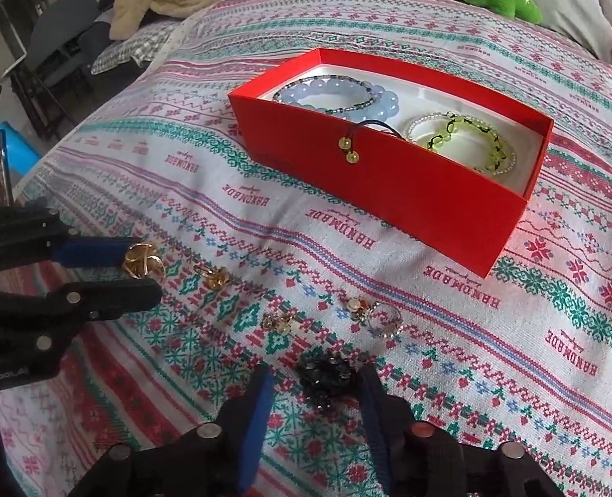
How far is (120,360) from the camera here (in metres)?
0.136

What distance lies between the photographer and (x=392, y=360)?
4.89 inches

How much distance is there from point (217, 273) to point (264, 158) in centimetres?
9.0

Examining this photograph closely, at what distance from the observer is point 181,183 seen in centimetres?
21.2

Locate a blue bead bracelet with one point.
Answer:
(340, 93)

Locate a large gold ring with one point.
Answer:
(143, 260)

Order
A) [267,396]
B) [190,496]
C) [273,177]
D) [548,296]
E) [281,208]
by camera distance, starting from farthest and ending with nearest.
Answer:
1. [273,177]
2. [281,208]
3. [548,296]
4. [267,396]
5. [190,496]

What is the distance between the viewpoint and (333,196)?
0.182m

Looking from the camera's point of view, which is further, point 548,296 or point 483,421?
point 548,296

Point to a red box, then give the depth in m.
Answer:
[414,193], 0.134 m

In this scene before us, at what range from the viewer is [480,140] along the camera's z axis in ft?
0.475

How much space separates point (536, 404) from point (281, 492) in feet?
0.394

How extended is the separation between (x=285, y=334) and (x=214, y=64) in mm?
378

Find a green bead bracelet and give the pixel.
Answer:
(464, 136)

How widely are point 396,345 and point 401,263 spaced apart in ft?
0.141

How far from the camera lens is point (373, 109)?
0.163 metres

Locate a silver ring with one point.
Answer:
[384, 320]

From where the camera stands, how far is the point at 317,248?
6.29 inches

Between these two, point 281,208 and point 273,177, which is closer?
point 281,208

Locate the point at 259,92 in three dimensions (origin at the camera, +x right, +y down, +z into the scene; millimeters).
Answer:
(-33, -110, 193)

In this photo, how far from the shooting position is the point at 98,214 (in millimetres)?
216

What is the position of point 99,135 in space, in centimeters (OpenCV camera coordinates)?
(-26.2, -15.6, 31.1)
